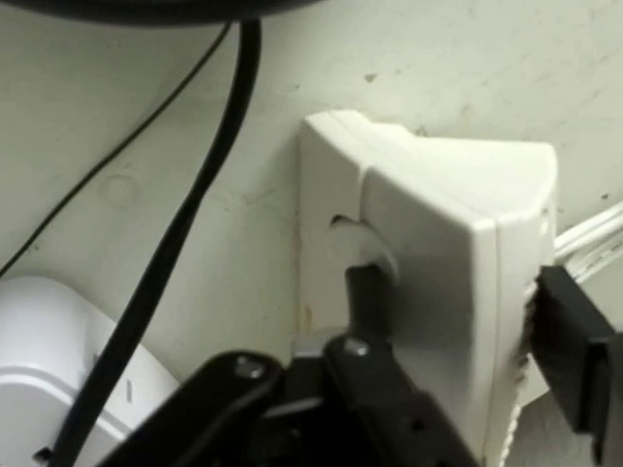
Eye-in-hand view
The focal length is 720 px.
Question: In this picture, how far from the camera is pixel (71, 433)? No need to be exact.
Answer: 171mm

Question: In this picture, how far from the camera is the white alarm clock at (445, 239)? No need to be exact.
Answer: 145mm

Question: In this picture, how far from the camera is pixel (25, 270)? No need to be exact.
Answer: 193mm

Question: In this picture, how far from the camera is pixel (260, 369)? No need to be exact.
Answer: 119mm

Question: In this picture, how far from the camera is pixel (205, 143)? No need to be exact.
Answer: 185mm

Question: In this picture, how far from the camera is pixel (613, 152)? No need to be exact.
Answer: 218mm

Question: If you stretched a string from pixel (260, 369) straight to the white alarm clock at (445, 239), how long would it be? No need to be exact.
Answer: 49mm

